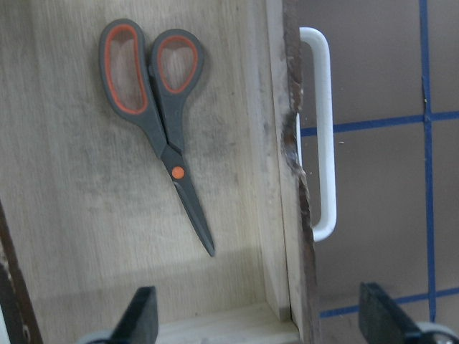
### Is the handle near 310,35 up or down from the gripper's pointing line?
Shift up.

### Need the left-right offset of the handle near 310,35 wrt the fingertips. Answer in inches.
1.7 in to the right, more or less.

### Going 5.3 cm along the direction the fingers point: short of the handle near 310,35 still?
Yes

